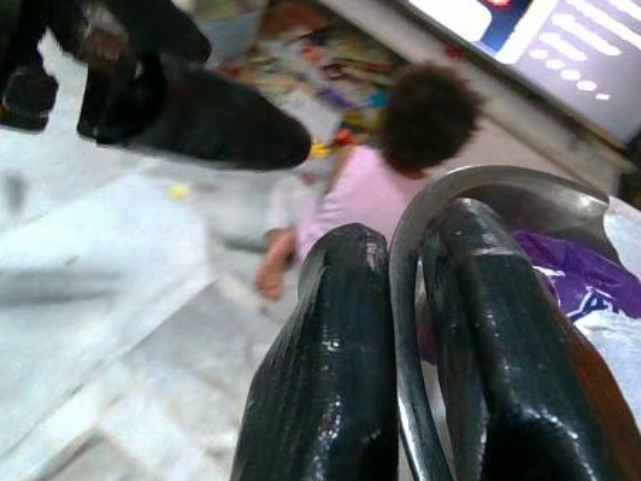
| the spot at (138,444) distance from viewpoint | 0.90 m |
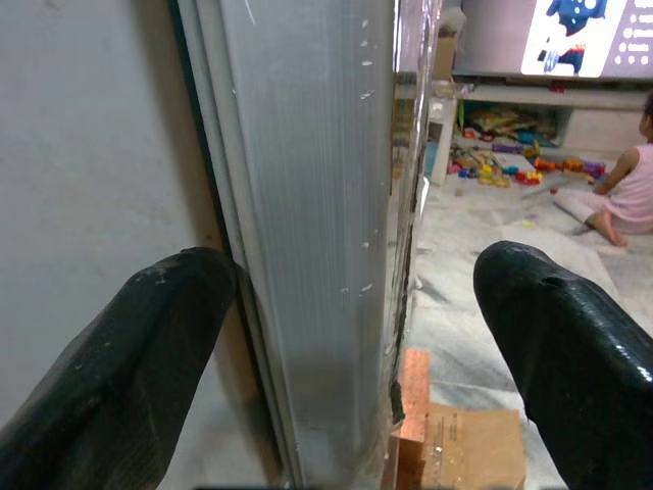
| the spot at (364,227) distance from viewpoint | 0.09 m |
